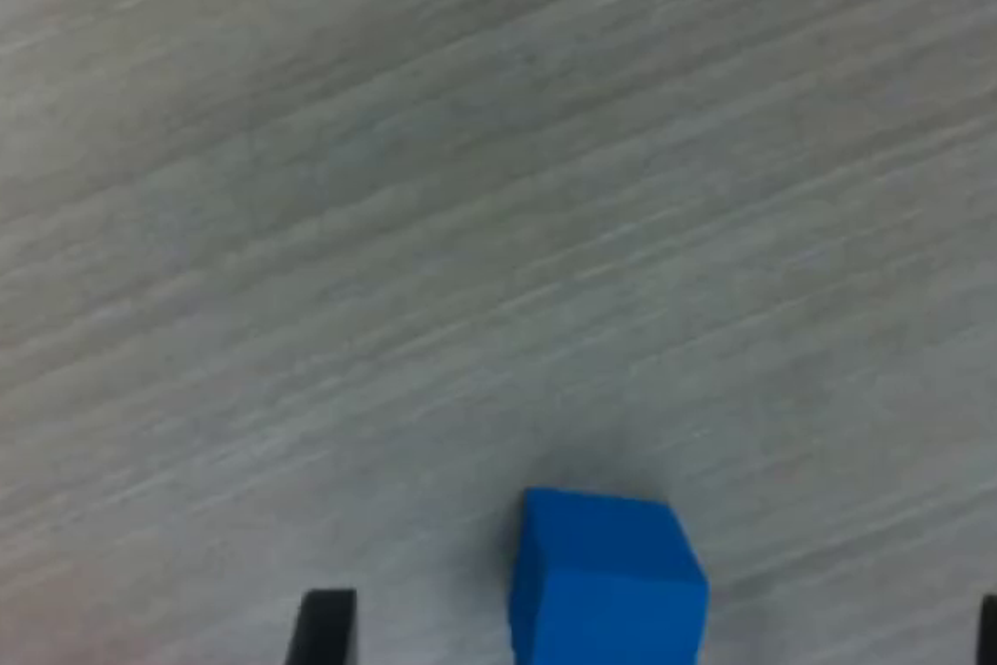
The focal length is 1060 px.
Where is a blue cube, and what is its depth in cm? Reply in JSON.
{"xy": [608, 577], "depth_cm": 16.0}
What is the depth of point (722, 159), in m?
0.17
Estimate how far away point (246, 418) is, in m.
0.18
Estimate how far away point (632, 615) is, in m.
0.16
